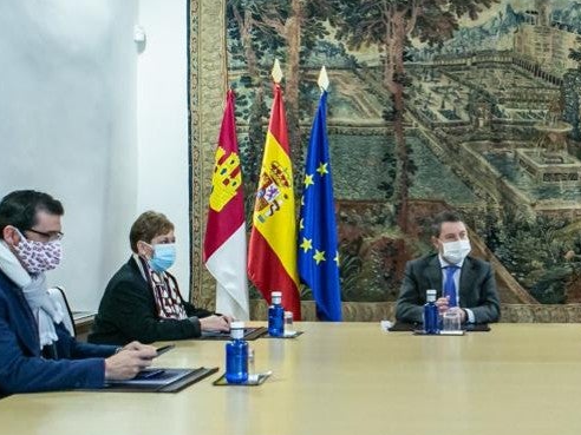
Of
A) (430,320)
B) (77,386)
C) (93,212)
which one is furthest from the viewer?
(93,212)

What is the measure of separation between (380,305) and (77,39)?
8.48 ft

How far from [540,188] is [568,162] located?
0.26 m

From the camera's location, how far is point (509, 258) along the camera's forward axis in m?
6.89

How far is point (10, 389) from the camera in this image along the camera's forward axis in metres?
3.02

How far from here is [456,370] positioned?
332 centimetres

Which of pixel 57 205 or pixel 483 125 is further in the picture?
pixel 483 125

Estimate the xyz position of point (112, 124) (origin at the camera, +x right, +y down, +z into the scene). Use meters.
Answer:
(-1.15, -0.60, 6.96)

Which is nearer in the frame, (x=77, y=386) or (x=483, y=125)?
(x=77, y=386)

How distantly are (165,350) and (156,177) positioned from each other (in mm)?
3606

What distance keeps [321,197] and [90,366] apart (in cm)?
388

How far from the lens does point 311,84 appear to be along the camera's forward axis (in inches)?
282

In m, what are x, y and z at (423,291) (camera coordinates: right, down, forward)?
(0.70, 0.39, 5.39)

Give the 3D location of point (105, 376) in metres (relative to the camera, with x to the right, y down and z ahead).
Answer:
(-0.53, 0.47, 3.06)

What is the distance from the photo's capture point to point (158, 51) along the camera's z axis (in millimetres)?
7434

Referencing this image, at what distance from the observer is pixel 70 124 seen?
6.31 metres

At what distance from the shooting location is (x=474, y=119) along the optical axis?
696cm

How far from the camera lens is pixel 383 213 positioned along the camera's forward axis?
276 inches

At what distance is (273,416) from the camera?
2.57 metres

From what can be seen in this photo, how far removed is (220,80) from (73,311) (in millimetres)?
2004

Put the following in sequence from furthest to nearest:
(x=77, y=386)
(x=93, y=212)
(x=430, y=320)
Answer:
(x=93, y=212), (x=430, y=320), (x=77, y=386)

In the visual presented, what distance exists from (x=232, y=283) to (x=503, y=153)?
6.66 ft
